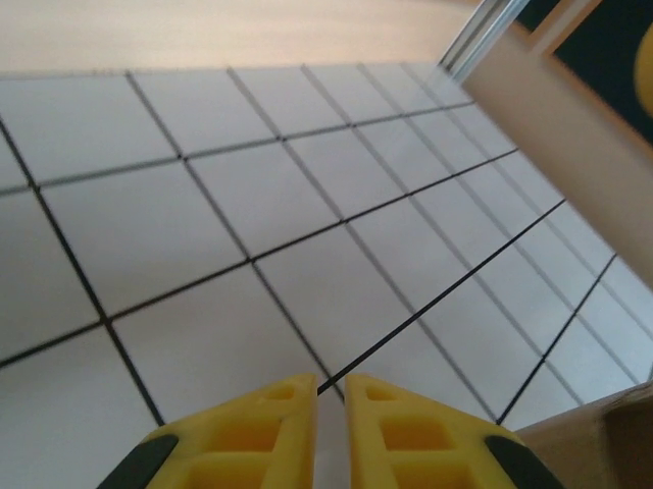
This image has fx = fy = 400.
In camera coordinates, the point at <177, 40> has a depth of 339 mm.
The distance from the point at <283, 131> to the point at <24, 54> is 200 mm.
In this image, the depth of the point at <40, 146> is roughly 264 mm.
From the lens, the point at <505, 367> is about 342 mm away.
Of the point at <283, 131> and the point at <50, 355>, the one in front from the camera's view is the point at <50, 355>.
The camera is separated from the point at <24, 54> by 277 mm.
